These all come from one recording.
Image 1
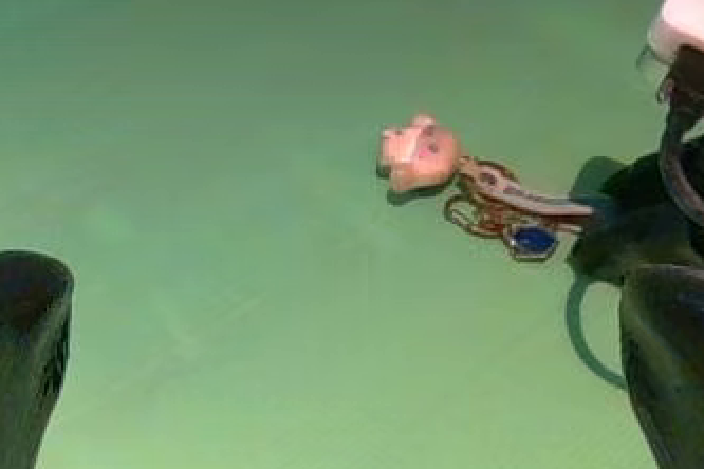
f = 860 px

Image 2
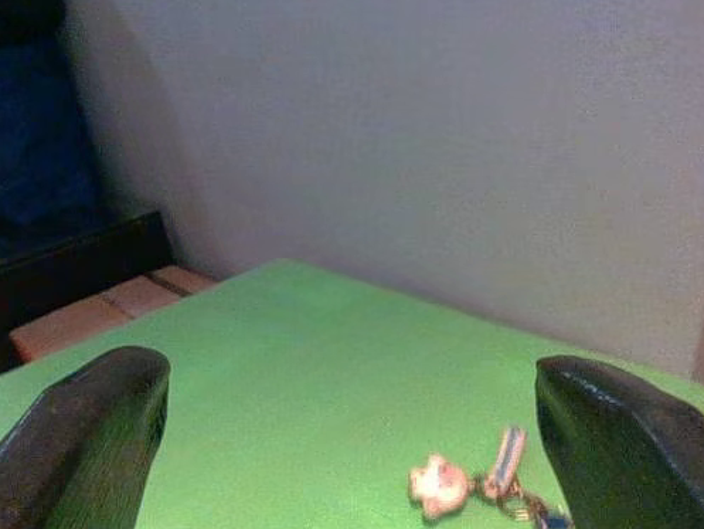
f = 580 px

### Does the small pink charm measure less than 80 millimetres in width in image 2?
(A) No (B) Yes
(B) Yes

